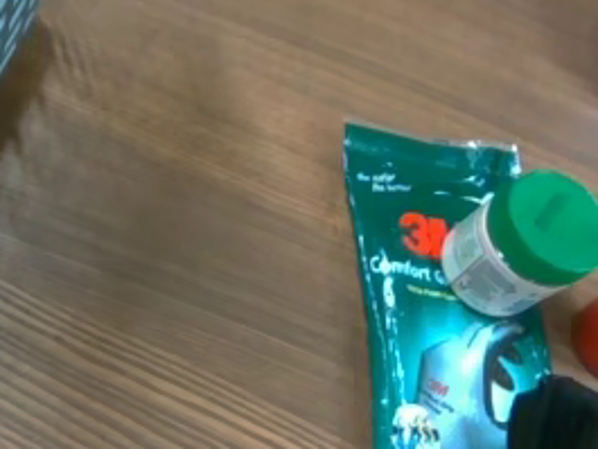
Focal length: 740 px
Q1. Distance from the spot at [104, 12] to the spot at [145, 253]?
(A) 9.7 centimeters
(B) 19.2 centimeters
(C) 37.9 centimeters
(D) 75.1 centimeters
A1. B

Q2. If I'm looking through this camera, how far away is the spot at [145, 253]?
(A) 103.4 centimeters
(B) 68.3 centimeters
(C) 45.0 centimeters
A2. C

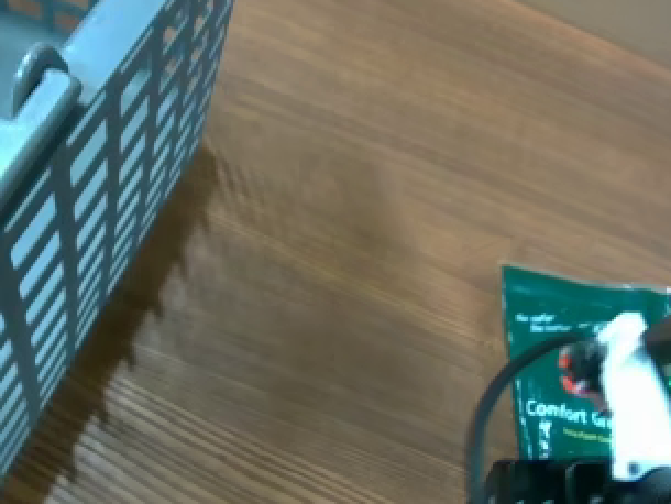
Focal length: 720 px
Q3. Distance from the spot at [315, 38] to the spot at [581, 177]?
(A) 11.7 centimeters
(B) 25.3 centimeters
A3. B

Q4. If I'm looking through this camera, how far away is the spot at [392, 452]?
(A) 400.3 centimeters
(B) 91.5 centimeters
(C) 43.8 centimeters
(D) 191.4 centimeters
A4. C

